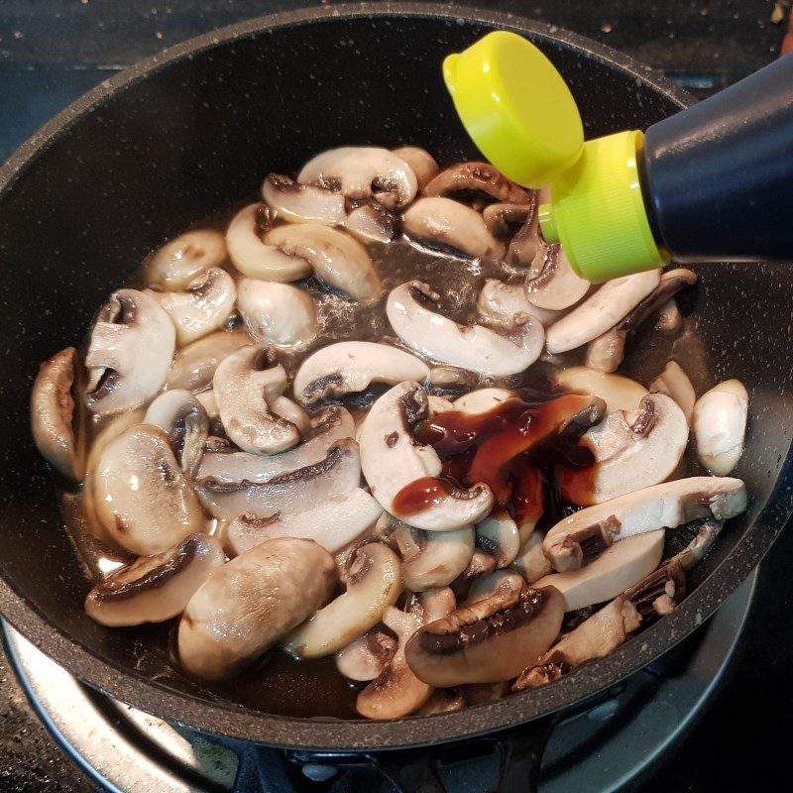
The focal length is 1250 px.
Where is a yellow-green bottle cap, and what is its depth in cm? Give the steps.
Pixel: (554, 155)
Edge pixels: (471, 46), (643, 268)
Span in the image = sqrt((643 - 471)^2 + (268 - 46)^2) = 281 px
True span ≈ 6.7 cm
Depth = focal length * true span / span in the image = 1250 * 6.7 / 281 = 29.8 cm
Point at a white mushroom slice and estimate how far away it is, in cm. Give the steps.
Pixel: (641, 516)
Edge pixels: (542, 548), (744, 485)
Span in the image = sqrt((744 - 542)^2 + (548 - 485)^2) = 212 px
True span ≈ 6.0 cm
Depth = focal length * true span / span in the image = 1250 * 6.0 / 212 = 35.4 cm
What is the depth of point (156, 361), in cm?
41.7
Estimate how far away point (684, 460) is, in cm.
38.8
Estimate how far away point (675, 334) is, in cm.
42.3
